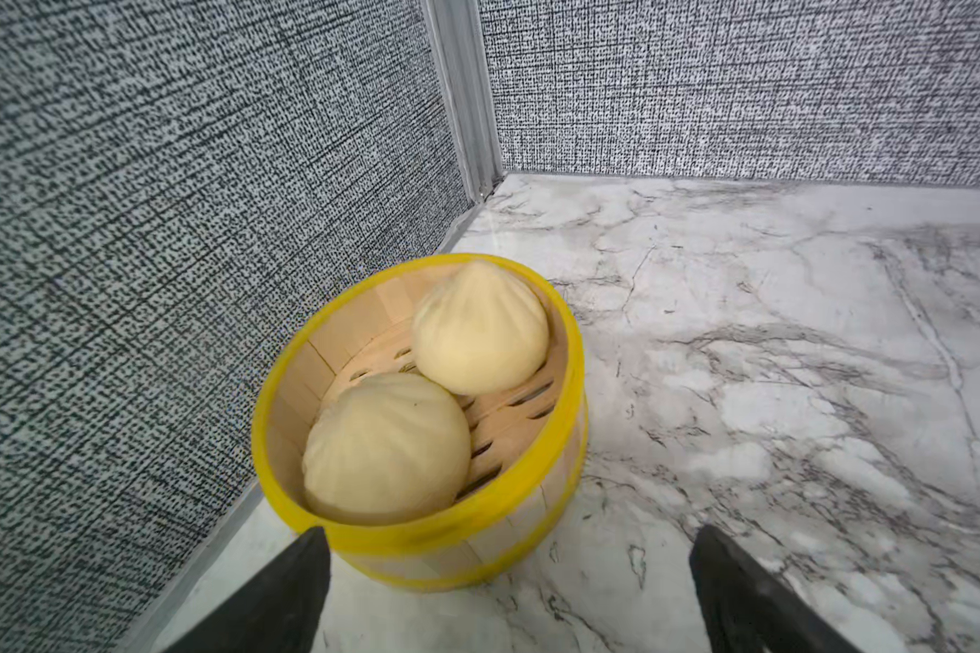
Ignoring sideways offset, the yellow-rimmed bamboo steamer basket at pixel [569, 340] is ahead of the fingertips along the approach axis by 0.08 m.
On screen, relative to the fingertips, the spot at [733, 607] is lower.
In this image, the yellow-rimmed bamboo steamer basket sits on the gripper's right.
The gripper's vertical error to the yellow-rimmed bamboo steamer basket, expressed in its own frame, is 0.01 m up.
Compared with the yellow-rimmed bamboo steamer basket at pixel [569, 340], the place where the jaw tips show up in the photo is lower.
